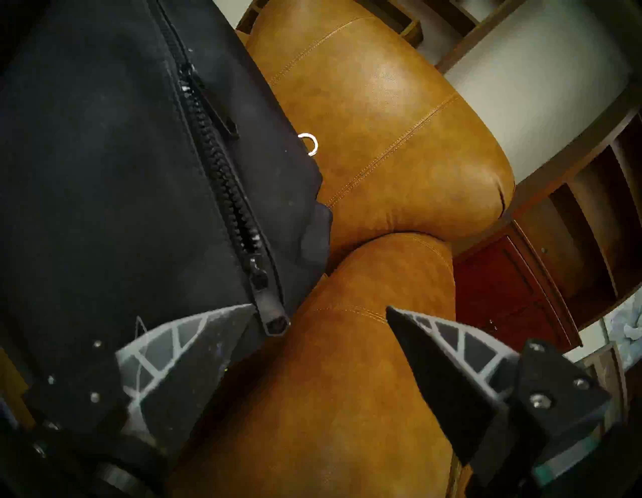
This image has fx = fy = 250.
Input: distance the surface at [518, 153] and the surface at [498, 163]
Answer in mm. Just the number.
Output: 1034
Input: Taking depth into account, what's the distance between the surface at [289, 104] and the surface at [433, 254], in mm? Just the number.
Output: 444
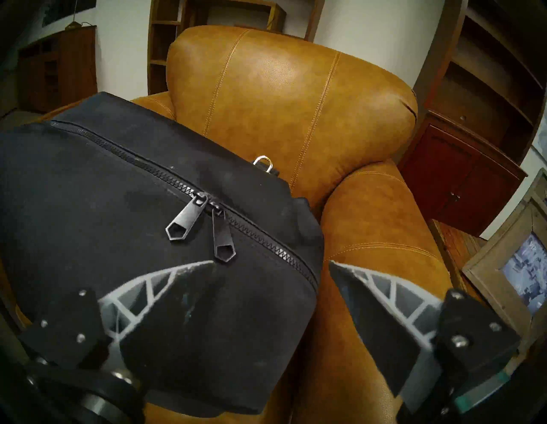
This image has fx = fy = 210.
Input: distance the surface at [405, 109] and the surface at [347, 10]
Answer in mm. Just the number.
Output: 1109
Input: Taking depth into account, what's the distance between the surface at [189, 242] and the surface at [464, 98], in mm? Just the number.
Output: 1889
